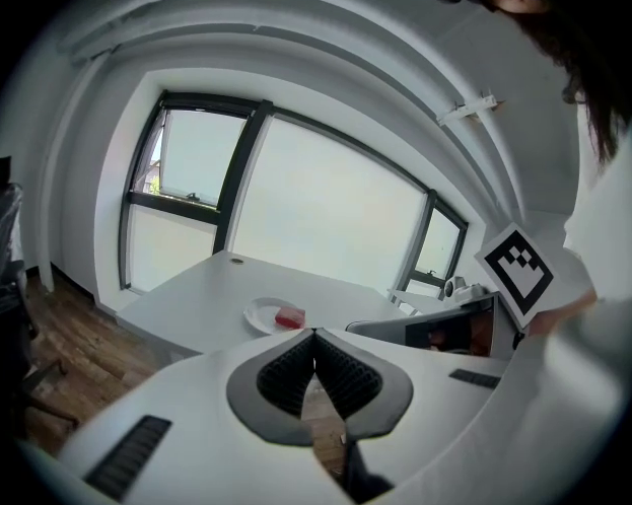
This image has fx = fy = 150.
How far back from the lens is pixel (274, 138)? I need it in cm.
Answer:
93.2 cm
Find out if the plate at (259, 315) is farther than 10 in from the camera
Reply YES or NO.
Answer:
YES
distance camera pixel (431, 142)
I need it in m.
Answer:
0.883 m
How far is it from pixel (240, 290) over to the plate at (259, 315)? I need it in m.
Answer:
0.127 m
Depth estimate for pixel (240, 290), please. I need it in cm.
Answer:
41.1 cm
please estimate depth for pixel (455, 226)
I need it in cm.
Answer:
156.6 cm
